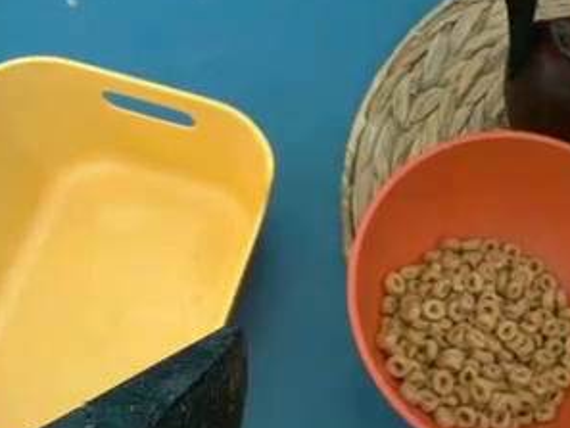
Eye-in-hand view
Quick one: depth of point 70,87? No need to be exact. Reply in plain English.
Point 70,87 sits 317 mm from the camera.

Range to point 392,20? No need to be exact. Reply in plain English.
The z-distance from the camera to point 392,20 is 399 mm.

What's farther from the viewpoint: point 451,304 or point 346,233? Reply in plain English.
Comparing how far point 451,304 and point 346,233 are from the camera, the farther is point 346,233.

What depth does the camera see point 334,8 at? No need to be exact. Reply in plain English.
Looking through the camera, point 334,8 is about 404 mm away.

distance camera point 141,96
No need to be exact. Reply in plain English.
Seen from the camera, point 141,96 lies at a depth of 308 mm.

